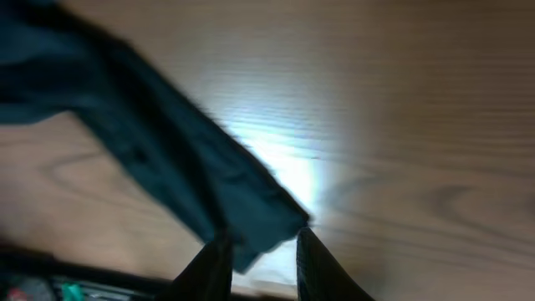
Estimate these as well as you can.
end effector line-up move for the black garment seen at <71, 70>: left by 174 mm; up by 35 mm
